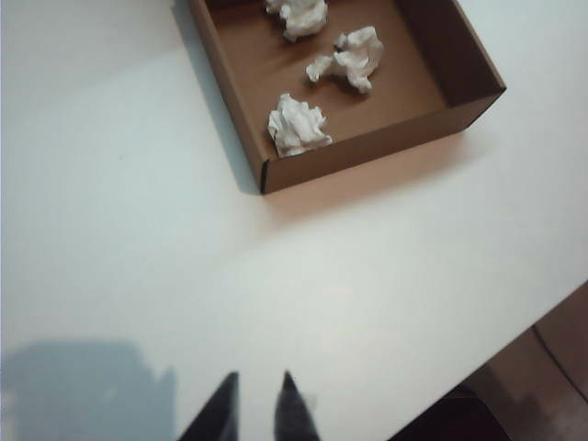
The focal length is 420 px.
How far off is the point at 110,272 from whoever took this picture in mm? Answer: 309 mm
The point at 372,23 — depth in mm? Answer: 404 mm
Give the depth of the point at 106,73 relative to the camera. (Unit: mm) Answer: 353 mm
